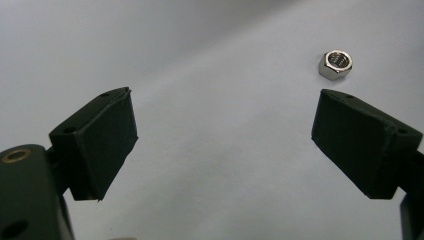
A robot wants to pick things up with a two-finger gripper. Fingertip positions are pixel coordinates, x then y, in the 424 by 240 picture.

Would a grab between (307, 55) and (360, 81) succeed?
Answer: Yes

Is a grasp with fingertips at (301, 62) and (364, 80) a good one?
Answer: Yes

